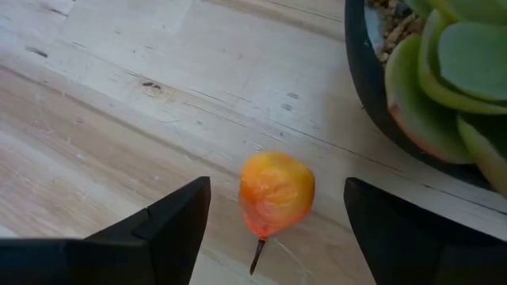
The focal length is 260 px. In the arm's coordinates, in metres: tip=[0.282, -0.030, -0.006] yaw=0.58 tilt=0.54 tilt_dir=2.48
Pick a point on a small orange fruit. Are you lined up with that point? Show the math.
Small orange fruit: at (276, 194)
Going straight down, the gripper lands at: (279, 187)
Offset right in the image ~ 0.000 m
Offset up in the image ~ -0.001 m
Image right, in the arm's axes = (cos(yaw), sin(yaw)) = (cos(0.58), sin(0.58)) = (0.836, 0.548)
Image up, in the arm's axes = (-sin(yaw), cos(yaw)) = (-0.548, 0.836)
Move = offset right * image right + offset up * image up = 0.000 * (0.836, 0.548) + (-0.001) * (-0.548, 0.836) = (0.001, -0.001) m
New position = tip + move = (0.282, -0.030) + (0.001, -0.001) = (0.283, -0.031) m
Length of the move = sqrt(0.001**2 + (-0.001)**2) = 0.001 m
Lined up (within 0.02 m)? 0.001 < 0.02, so yes
